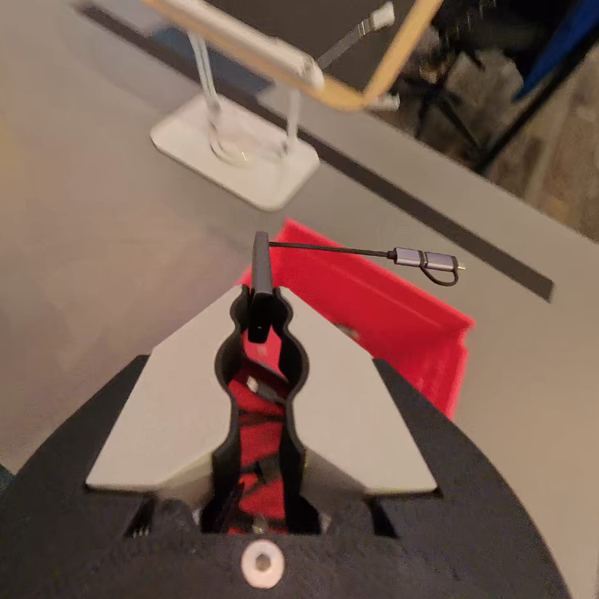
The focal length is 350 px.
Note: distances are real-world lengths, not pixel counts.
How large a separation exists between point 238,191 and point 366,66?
0.214 meters

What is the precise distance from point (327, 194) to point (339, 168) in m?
0.069

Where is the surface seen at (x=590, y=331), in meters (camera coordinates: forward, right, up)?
(0.548, 0.408, -0.050)

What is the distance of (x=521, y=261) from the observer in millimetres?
592

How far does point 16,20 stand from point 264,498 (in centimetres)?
85.0

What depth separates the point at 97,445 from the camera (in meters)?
0.064

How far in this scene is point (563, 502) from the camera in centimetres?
39.9

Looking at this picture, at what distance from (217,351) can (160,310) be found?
0.322m

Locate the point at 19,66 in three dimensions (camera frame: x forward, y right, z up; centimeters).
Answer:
(52.6, -44.1, 36.1)

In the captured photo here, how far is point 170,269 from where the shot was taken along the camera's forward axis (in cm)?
41.5

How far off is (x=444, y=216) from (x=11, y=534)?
2.086ft

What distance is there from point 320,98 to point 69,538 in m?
0.435

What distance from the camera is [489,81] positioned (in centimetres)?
256.4

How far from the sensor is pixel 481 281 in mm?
545

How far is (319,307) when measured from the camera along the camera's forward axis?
43.2 cm

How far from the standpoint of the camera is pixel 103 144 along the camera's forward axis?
49.0 centimetres

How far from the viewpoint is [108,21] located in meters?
0.648

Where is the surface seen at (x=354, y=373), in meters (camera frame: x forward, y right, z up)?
(0.090, 0.013, -0.019)
